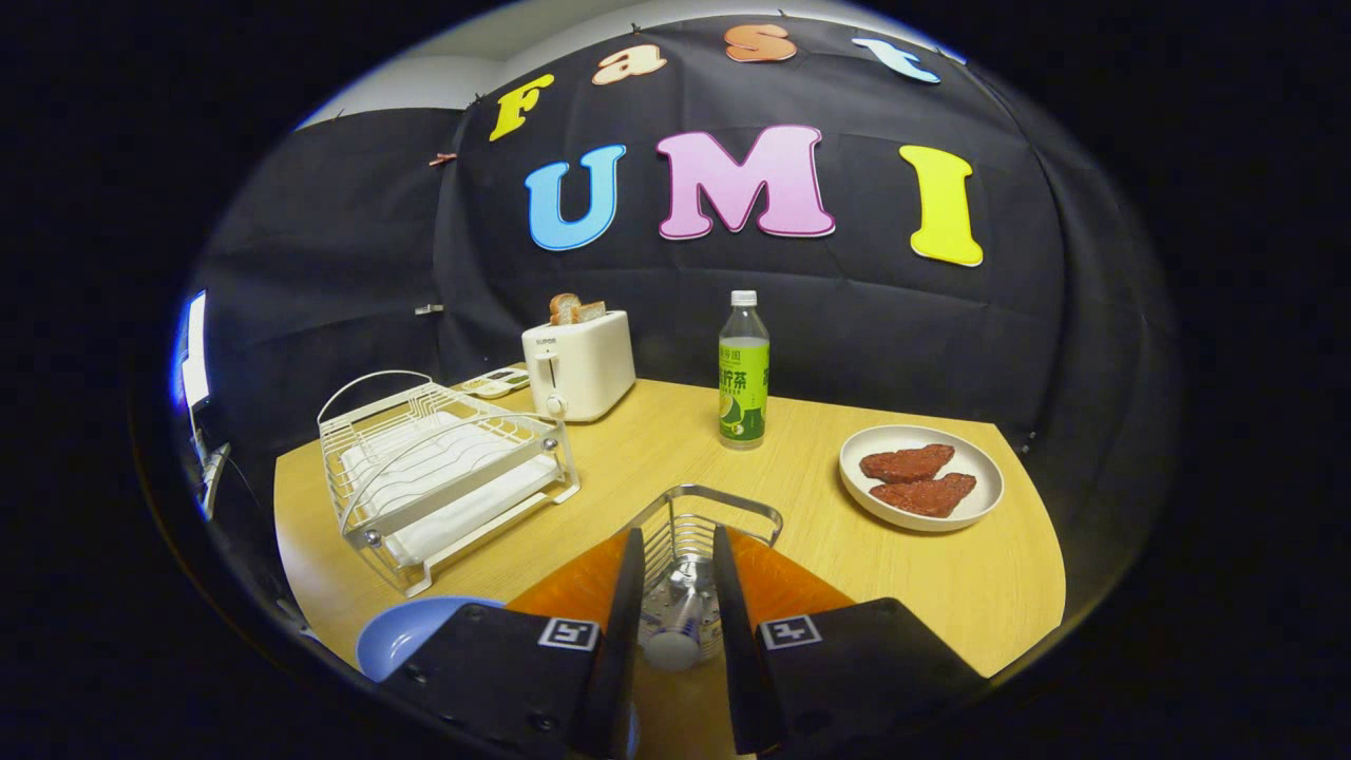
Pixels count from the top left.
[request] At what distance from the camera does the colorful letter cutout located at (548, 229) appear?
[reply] 73.6 centimeters
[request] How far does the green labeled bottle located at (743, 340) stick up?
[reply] 20.3 centimeters
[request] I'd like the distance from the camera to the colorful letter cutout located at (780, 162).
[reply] 49.2 centimeters
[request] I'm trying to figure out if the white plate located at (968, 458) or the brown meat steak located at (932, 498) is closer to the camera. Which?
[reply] the brown meat steak
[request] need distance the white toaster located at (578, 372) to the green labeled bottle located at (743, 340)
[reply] 24.0 centimeters
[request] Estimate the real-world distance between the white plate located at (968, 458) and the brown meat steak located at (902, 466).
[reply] 10.2 centimeters
